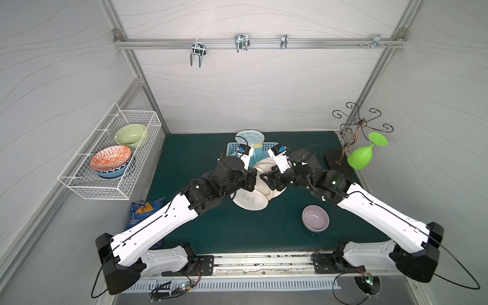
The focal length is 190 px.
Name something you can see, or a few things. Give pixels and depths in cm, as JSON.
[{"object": "green plastic wine glass", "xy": [360, 157], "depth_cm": 81.5}]
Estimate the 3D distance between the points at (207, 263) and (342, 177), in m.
0.626
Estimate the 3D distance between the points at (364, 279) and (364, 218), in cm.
47.3
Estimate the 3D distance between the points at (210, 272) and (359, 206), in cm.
61.8
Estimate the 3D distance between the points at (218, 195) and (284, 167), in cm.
23.8
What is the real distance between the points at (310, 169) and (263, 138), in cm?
60.2
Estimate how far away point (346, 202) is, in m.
0.458
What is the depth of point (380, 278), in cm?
72.1
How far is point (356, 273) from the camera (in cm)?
73.5
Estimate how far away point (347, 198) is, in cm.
46.0
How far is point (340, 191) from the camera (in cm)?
47.1
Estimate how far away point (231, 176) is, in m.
0.490
